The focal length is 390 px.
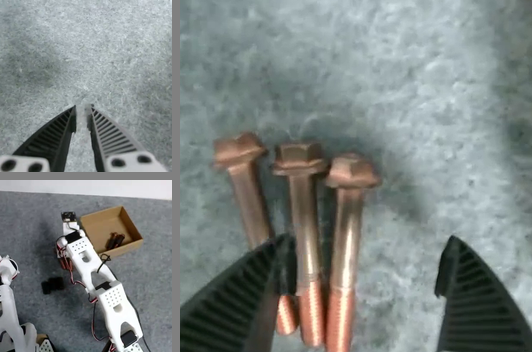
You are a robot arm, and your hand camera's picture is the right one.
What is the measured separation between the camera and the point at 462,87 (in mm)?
133

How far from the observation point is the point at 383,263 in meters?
0.14

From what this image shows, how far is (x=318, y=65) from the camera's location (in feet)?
0.44

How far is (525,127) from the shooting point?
133mm

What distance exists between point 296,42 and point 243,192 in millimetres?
55

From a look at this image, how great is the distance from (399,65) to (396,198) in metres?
0.05

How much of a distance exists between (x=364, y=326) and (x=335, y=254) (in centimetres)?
3.2

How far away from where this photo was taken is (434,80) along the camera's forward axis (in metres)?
0.13

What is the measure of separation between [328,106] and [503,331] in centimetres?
8.6

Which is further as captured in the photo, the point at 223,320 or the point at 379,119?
the point at 379,119

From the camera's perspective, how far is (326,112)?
13.6cm

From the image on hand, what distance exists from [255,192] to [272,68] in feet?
0.14

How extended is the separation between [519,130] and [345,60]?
0.06m

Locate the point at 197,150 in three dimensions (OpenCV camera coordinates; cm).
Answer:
(-5.9, -0.9, 14.0)

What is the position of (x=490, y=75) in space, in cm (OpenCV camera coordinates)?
(4.4, -3.3, 13.2)

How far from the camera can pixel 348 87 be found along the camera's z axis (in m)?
0.14

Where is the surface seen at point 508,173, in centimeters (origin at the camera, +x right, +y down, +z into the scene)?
(5.1, -0.1, 13.5)

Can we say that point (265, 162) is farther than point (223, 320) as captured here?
Yes

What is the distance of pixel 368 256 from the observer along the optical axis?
0.14 meters

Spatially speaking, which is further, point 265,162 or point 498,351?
point 265,162

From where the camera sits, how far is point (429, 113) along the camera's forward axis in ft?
0.44
